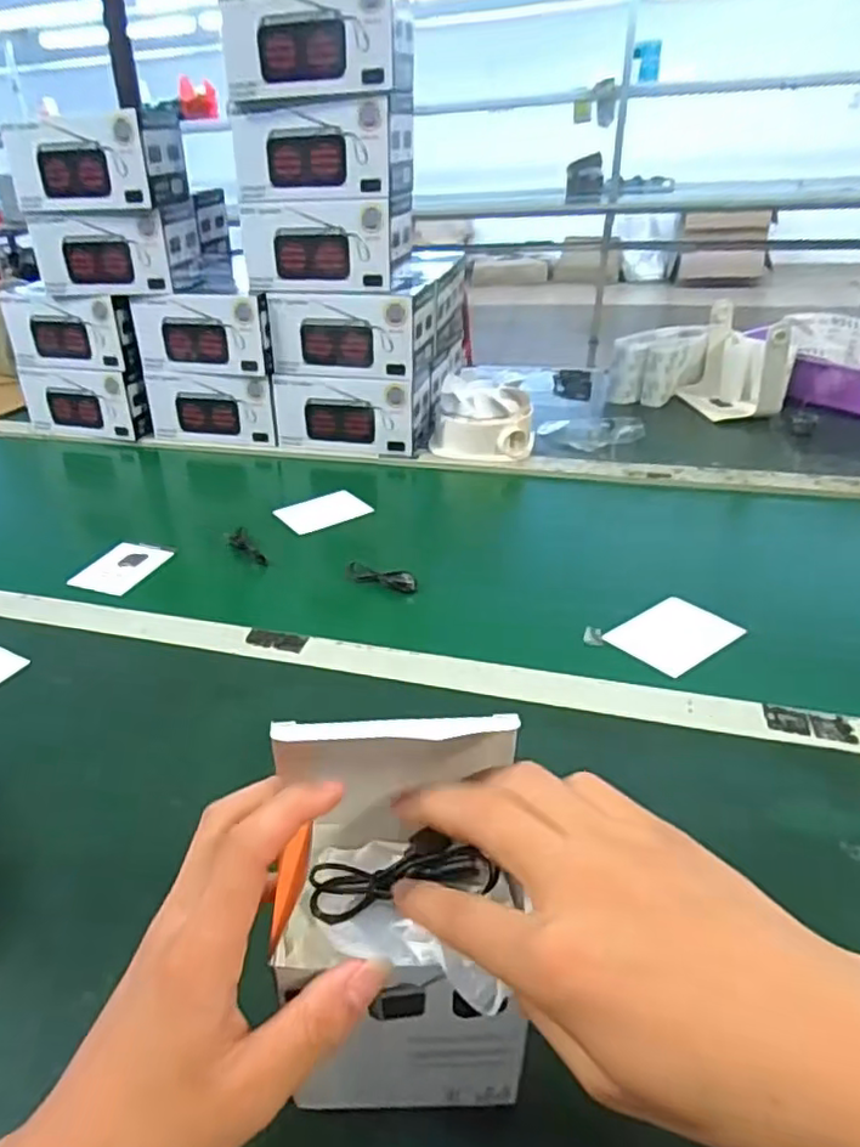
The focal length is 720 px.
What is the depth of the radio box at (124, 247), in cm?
96.2
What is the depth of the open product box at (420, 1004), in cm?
28.9
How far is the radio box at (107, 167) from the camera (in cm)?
90.5
